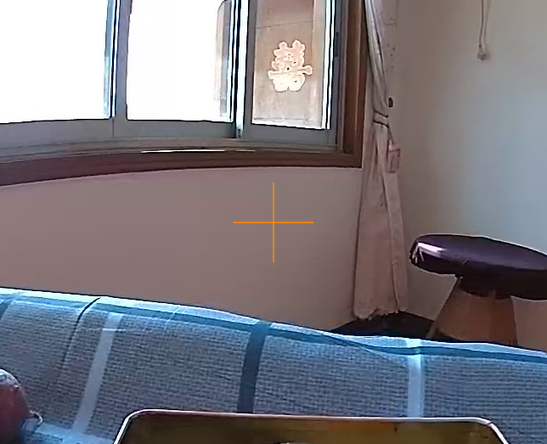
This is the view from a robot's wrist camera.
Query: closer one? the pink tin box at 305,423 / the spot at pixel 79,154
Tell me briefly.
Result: That would be the pink tin box at 305,423.
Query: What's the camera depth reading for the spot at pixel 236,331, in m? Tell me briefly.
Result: I'd estimate 0.34 m.
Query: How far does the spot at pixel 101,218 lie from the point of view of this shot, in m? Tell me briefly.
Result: Its depth is about 1.41 m.
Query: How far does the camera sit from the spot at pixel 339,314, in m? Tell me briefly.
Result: 2.40 m or so.
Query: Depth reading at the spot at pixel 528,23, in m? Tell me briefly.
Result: It's roughly 2.11 m from the lens.
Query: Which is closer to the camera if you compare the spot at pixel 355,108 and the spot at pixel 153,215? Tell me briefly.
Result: The spot at pixel 153,215 is in front.
